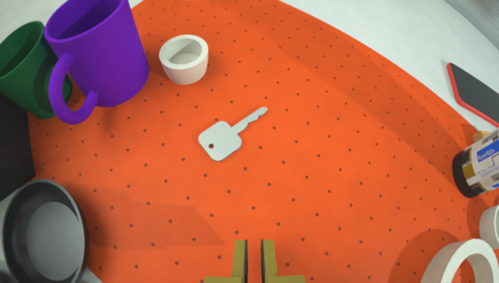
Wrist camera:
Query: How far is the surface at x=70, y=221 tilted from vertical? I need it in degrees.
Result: About 90°.
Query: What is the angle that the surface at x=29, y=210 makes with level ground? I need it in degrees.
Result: About 39°.
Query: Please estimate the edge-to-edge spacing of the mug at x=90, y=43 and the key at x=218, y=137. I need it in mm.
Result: About 72 mm.
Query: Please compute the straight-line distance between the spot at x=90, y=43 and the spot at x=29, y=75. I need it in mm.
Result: About 64 mm.
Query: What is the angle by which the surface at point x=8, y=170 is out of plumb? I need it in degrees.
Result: About 0°.
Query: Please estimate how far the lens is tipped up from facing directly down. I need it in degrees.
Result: About 25°.
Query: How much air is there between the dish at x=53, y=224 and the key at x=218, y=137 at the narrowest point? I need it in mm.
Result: About 99 mm.
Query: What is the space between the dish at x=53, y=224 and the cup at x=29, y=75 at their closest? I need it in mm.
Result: About 65 mm.
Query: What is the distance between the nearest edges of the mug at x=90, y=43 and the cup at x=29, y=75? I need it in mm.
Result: About 7 mm.
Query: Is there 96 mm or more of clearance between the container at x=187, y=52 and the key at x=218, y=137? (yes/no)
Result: No.
